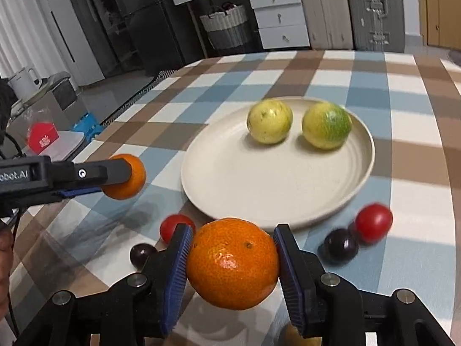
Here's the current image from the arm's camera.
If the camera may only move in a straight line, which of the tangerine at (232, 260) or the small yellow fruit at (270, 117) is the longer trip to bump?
the small yellow fruit
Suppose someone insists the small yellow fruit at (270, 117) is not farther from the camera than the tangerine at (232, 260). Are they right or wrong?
wrong
